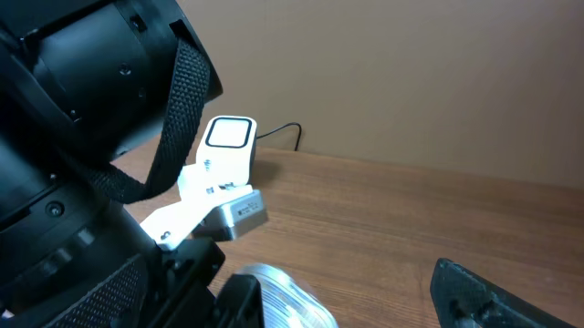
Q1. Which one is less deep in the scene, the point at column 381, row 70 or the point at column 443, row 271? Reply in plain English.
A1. The point at column 443, row 271 is the nearer one.

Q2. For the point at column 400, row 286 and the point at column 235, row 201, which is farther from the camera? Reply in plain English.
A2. The point at column 400, row 286 is more distant.

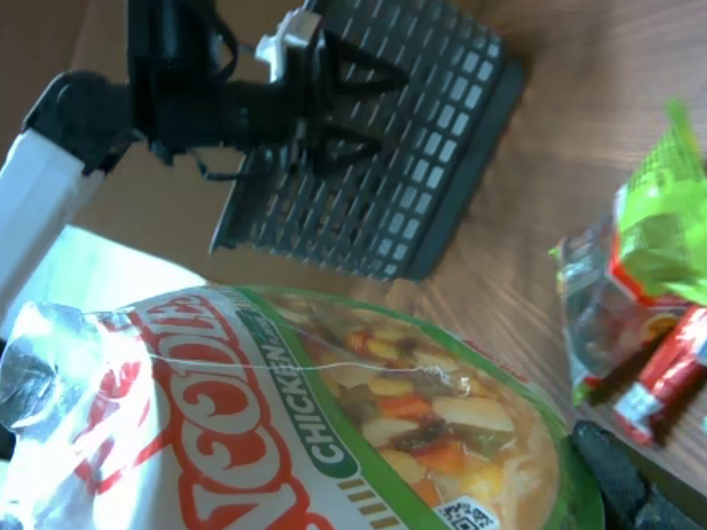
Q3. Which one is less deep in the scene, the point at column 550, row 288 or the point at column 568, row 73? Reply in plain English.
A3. The point at column 550, row 288 is the nearer one.

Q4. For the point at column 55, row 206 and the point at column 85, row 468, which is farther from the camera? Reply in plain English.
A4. The point at column 55, row 206 is more distant.

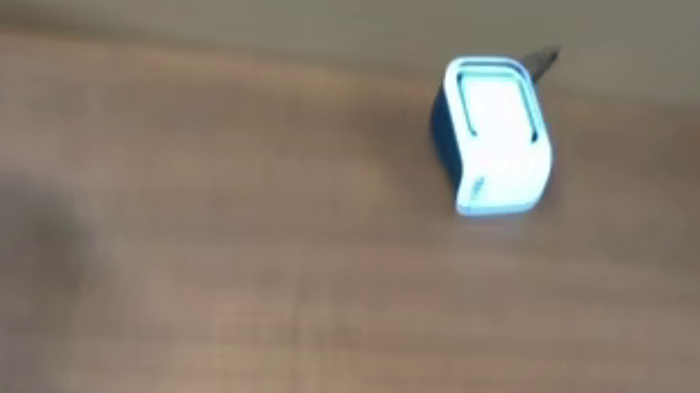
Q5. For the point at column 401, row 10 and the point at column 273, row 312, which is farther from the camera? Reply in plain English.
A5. The point at column 401, row 10 is more distant.

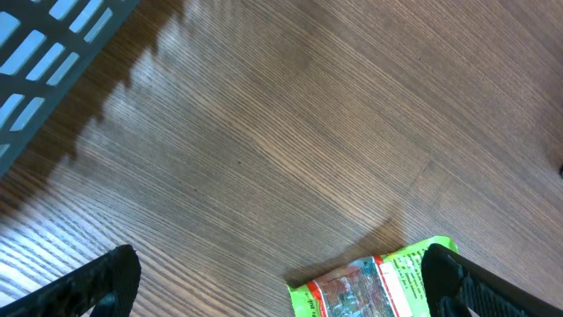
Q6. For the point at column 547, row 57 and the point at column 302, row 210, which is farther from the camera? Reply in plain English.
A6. The point at column 547, row 57 is more distant.

